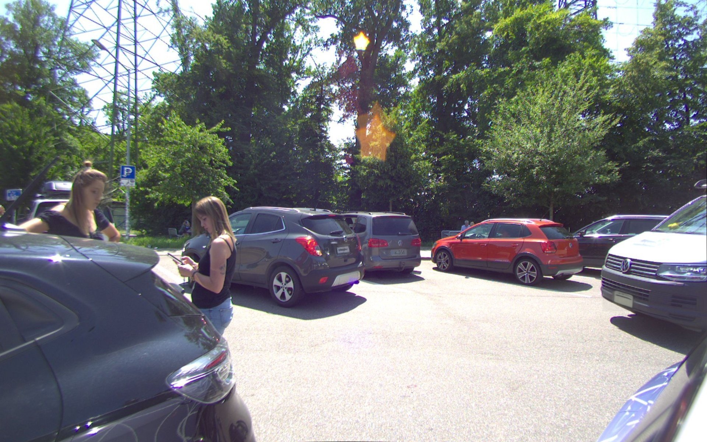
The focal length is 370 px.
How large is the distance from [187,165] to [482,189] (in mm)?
17597

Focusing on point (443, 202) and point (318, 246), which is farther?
point (443, 202)

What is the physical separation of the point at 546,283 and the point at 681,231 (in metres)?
3.65

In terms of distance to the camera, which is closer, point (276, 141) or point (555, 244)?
point (555, 244)

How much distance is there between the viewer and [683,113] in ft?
77.4

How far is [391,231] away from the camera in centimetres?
933

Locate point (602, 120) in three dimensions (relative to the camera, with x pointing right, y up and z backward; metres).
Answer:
(14.07, 5.15, -20.25)

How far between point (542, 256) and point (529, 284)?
0.68 metres

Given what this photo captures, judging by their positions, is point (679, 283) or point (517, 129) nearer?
point (679, 283)

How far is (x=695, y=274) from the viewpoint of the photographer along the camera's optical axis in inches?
170

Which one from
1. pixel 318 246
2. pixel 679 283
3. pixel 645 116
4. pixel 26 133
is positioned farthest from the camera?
pixel 26 133

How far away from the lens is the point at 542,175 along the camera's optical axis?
17.6m

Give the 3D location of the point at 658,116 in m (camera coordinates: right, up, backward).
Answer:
(18.65, 5.81, -21.99)

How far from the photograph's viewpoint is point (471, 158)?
30.0m

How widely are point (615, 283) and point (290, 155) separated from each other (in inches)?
988

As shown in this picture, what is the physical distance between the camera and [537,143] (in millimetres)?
15962

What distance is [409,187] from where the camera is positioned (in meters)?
17.6

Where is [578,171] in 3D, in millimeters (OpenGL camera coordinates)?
(9924, 1897, -15798)

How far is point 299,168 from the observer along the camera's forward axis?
2767 centimetres

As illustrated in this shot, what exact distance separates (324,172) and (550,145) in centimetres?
1568

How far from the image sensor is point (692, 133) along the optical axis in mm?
22457

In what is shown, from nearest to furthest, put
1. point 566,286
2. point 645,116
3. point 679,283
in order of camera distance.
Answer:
1. point 679,283
2. point 566,286
3. point 645,116

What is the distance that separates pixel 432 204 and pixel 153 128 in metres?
21.6
